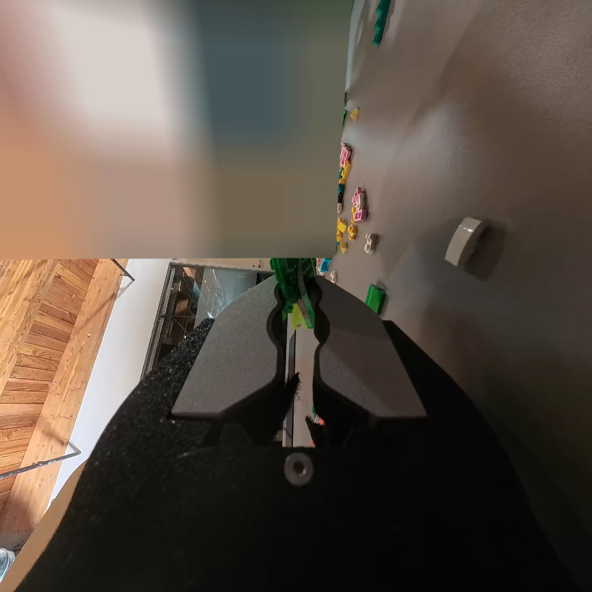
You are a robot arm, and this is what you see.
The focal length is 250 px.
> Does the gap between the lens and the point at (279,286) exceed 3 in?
Yes.
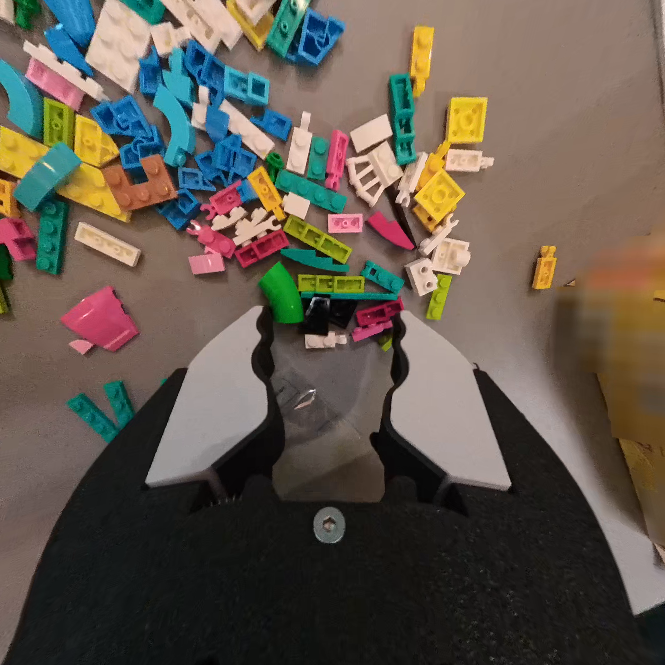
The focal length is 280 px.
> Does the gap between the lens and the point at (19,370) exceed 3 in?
Yes.
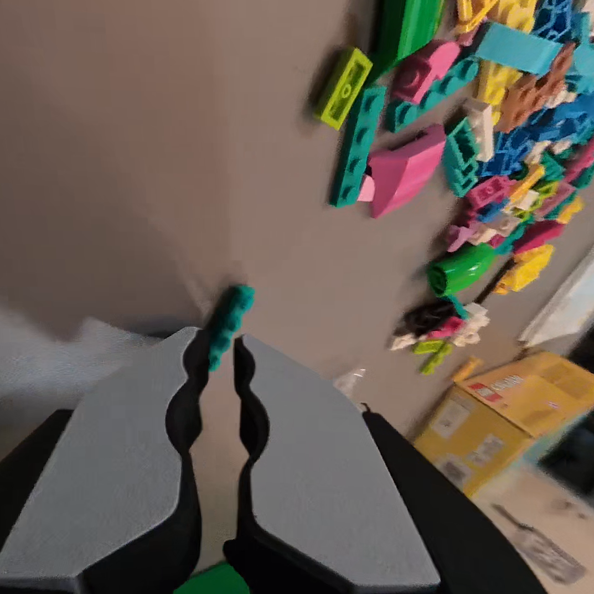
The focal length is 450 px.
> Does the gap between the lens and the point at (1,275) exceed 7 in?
No.
